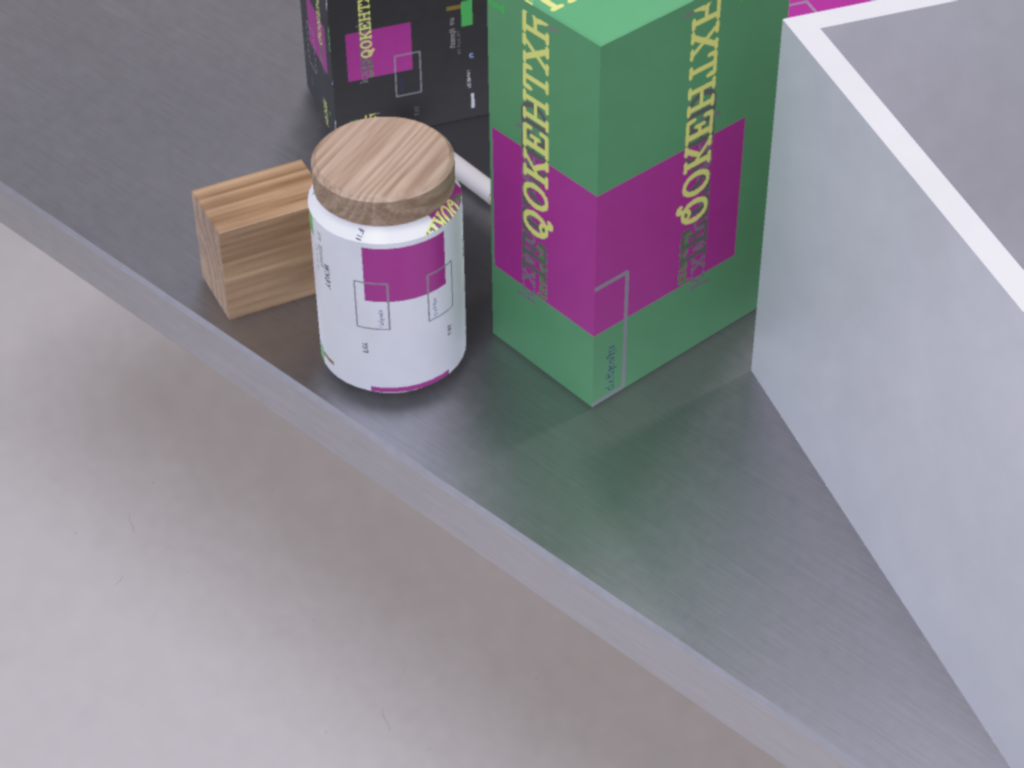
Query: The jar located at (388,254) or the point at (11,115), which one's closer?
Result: jar located at (388,254)
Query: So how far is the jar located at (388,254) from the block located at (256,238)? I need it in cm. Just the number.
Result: 9.3
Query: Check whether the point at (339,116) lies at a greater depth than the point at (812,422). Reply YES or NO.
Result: YES
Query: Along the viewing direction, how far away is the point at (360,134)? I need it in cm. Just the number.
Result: 83.7
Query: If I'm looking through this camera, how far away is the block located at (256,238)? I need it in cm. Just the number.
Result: 89.2
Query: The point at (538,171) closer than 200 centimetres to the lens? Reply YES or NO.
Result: YES
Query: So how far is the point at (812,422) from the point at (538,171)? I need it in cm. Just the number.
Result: 14.5
